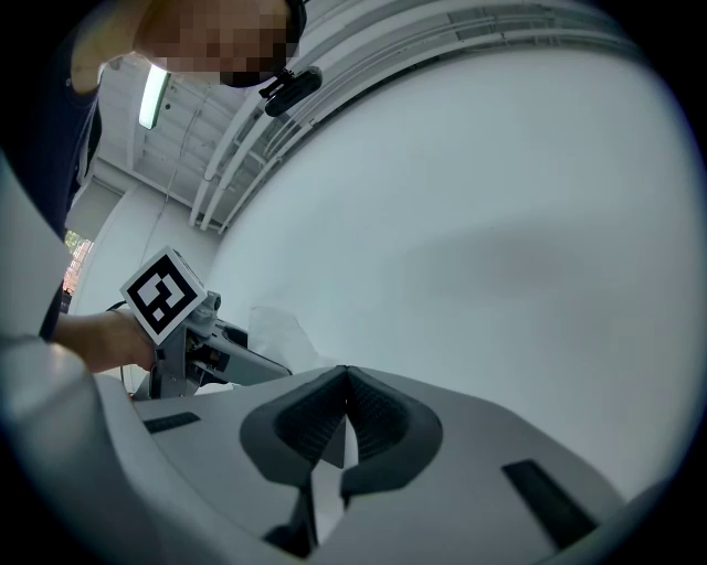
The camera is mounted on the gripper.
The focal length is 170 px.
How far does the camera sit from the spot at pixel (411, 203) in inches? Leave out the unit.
11.0

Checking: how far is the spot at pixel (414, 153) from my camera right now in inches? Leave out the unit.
12.6

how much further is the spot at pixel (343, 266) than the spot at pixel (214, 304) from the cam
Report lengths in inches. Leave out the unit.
6.8

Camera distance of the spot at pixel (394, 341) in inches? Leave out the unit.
8.6

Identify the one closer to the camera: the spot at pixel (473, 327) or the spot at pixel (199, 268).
spot at pixel (473, 327)

